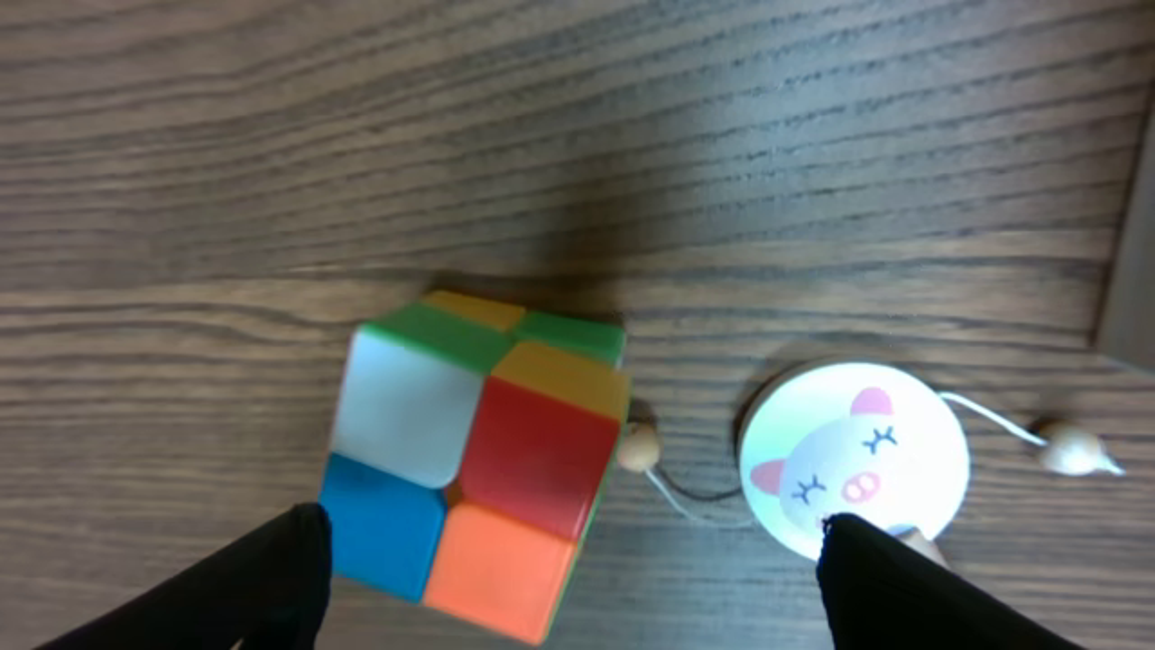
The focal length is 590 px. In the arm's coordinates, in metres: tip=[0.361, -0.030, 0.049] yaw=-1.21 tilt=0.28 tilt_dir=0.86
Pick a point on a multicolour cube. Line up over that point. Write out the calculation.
Multicolour cube: pixel (482, 407)
Where the gripper would land: (580, 512)
Gap right in the image ≈ -0.017 m
Gap up in the image ≈ 0.018 m
Image right, in the arm's axes = (cos(yaw), sin(yaw)) = (cos(-1.21), sin(-1.21)) = (0.353, -0.936)
Image up, in the arm's axes = (-sin(yaw), cos(yaw)) = (0.936, 0.353)
Move = gap right × image right + gap up × image up = -0.017 × (0.353, -0.936) + 0.018 × (0.936, 0.353) = (0.011, 0.022) m
New position = tip + move = (0.361, -0.030) + (0.011, 0.022) = (0.372, -0.008) m
Distance to move = √(0.011² + 0.022²) = 0.025 m
Lined up already (within 0.02 m)? 0.025 ≥ 0.02, so no
